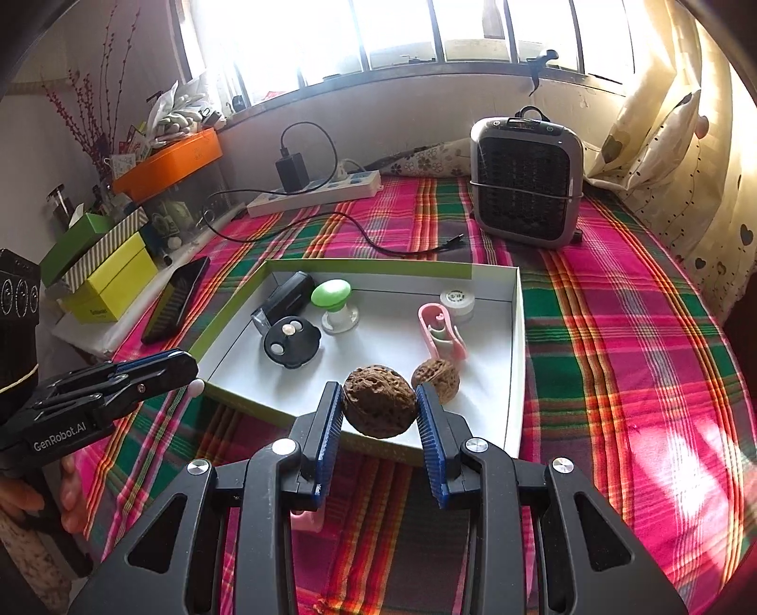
more remote of the small grey heater seen at (526,165) and the walnut seen at (379,400):
The small grey heater.
the walnut seen at (379,400) aperture needed:
27 millimetres.
measured distance the walnut seen at (379,400) to the small grey heater seen at (526,165):
250 millimetres.
